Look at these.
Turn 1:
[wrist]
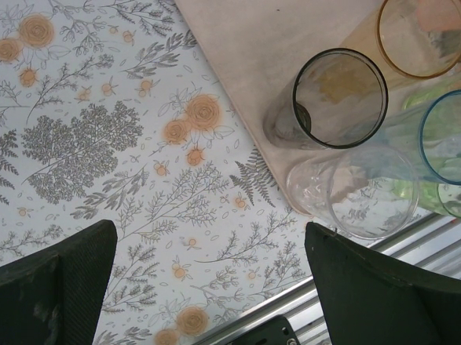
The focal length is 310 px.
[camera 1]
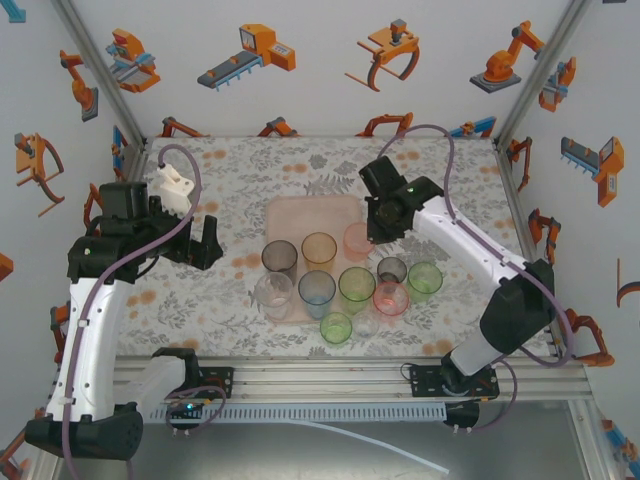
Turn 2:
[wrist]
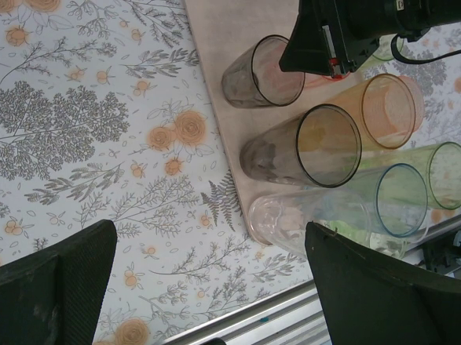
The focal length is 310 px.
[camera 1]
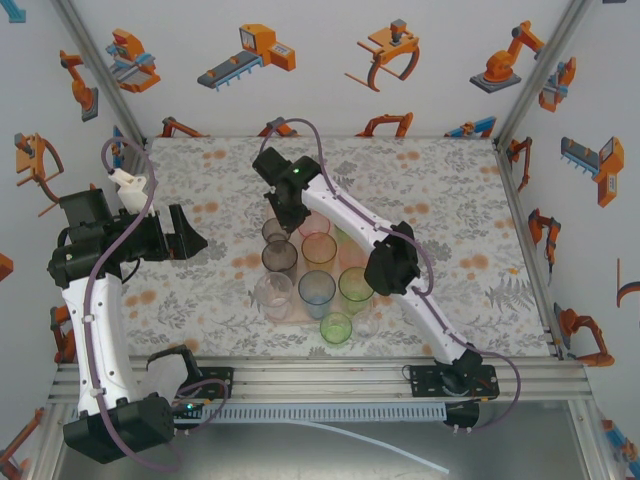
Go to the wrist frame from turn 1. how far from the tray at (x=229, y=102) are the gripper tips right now 10.7 in
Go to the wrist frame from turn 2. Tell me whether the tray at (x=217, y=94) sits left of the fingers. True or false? false
